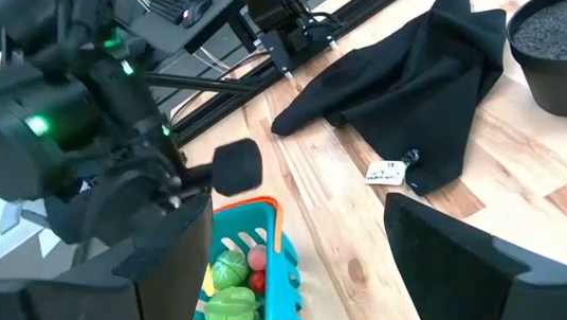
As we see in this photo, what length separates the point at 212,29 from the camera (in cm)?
105.8

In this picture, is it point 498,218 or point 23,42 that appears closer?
point 23,42

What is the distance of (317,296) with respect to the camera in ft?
1.314

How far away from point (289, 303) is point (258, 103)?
0.453 meters

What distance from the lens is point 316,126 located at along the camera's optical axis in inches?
22.67

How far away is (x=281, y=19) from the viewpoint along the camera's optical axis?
2.050 feet

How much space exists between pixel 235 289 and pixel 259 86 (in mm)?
438

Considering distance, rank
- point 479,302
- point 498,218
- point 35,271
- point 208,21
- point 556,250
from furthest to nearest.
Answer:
1. point 35,271
2. point 208,21
3. point 498,218
4. point 556,250
5. point 479,302

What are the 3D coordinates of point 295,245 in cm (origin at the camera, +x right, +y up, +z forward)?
(1.6, -11.2, 45.6)

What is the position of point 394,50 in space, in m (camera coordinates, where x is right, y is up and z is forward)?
(0.171, 0.171, 0.534)

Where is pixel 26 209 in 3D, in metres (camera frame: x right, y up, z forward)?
(-1.182, -0.227, 1.524)

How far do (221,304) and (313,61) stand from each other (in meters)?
0.487

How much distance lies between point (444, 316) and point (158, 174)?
21.1cm

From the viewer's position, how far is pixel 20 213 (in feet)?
4.741

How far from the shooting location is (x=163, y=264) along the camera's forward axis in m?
0.069

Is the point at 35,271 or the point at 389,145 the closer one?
the point at 389,145

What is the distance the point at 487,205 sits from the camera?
368 millimetres

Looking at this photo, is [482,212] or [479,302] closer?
[479,302]

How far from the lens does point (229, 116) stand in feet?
2.414

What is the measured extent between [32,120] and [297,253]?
1.103 ft

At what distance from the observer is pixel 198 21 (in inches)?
41.43

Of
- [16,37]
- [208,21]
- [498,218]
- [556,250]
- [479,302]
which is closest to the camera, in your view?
[479,302]

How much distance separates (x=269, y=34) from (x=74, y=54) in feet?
1.676
